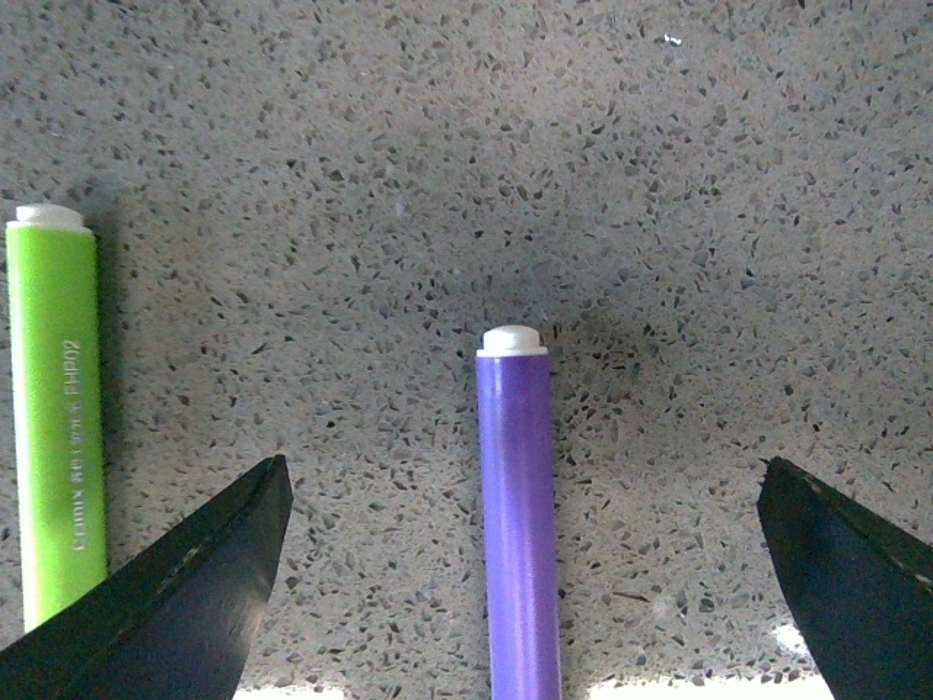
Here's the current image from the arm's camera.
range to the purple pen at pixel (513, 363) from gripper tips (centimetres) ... 2.8
